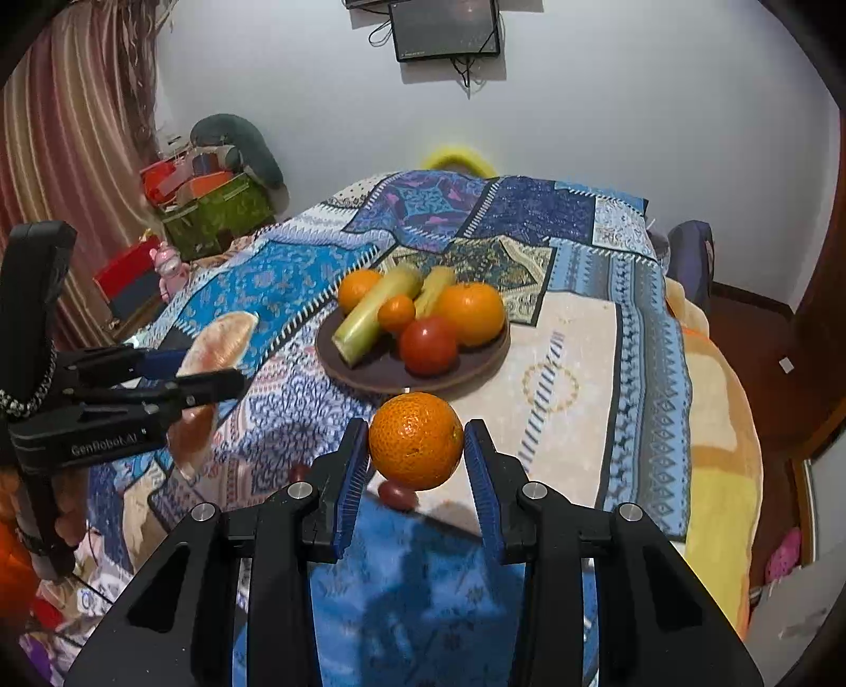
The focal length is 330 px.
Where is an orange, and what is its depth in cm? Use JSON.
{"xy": [415, 433], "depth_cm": 11.1}
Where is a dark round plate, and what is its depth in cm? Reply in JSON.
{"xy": [380, 373], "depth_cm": 29.4}
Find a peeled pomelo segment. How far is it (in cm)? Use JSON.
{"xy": [221, 344], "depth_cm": 17.1}
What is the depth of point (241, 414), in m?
0.285
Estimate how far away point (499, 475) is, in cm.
8.1
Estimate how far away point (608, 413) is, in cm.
24.0
